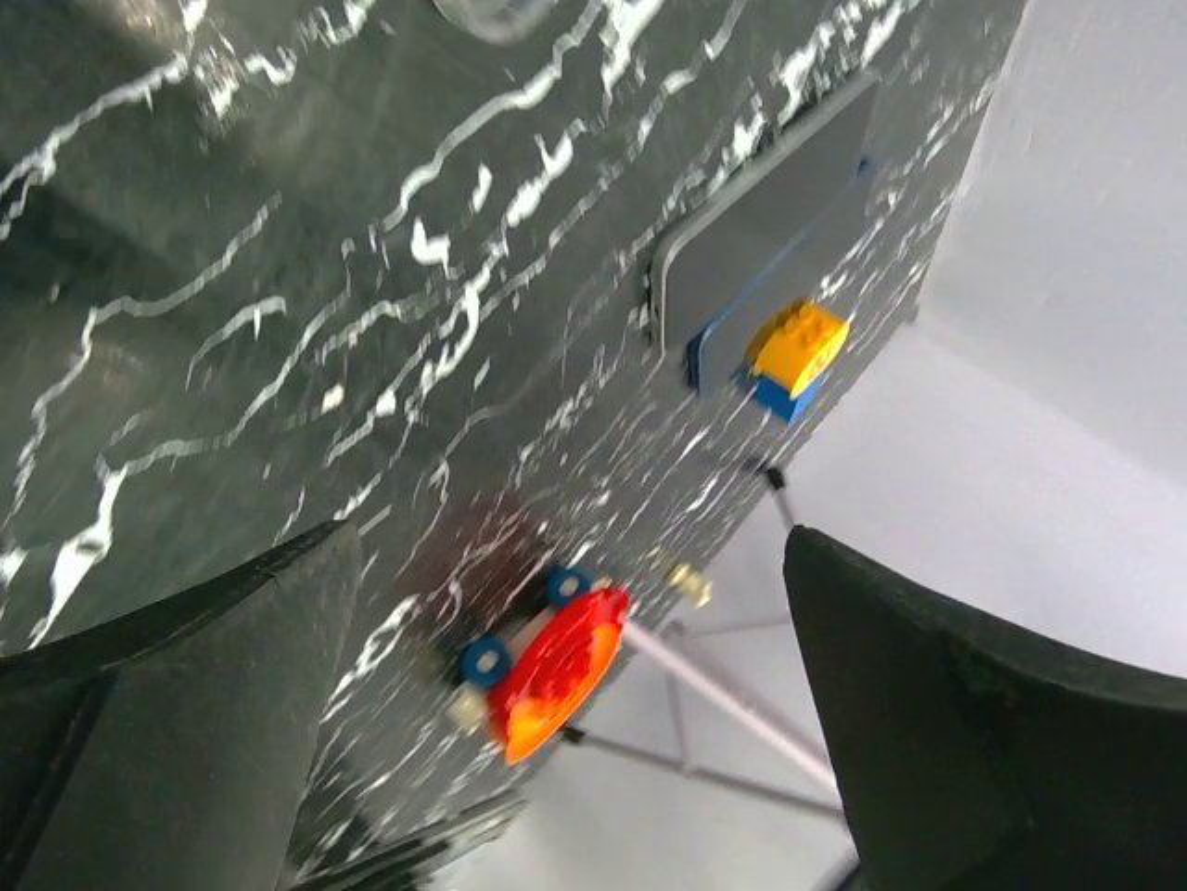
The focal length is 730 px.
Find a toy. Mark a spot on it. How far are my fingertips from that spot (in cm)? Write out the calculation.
Where the fingertips would meet: at (570, 540), depth ≈ 14.9 cm
Toy: at (529, 676), depth ≈ 35.8 cm
Ahead = object depth - fingertip depth = 35.8 - 14.9 = 20.9 cm
Right of the fingertips ≈ -2.3 cm
Down from the fingertips ≈ 9.3 cm
Distance = sqrt(ahead^2 + right^2 + down^2) = sqrt(20.9^2 + (-2.3)^2 + 9.3^2) = 23.0 cm
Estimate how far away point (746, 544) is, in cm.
86.6
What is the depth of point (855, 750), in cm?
11.2
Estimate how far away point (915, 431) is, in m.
0.86
